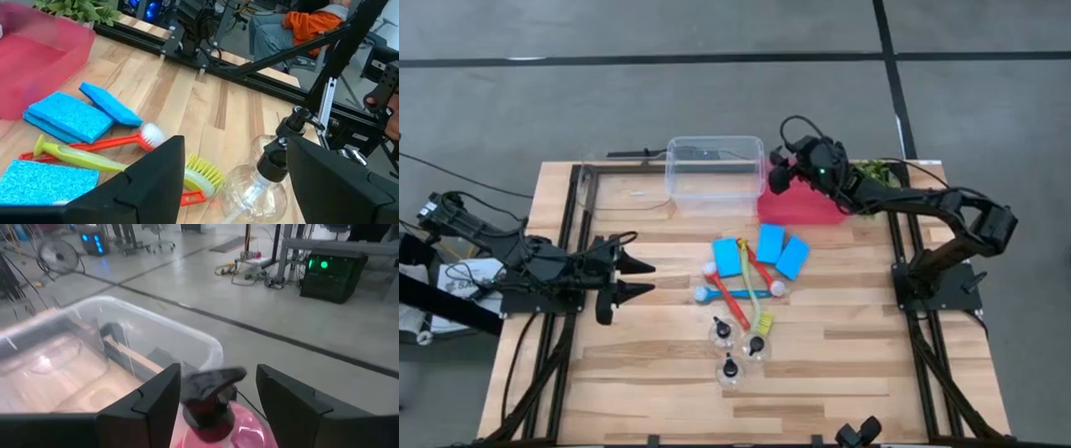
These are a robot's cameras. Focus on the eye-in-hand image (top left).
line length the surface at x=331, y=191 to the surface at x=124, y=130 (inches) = 17.7
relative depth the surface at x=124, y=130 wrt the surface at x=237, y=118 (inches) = -5.5
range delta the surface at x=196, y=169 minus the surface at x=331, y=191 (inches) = 13.4
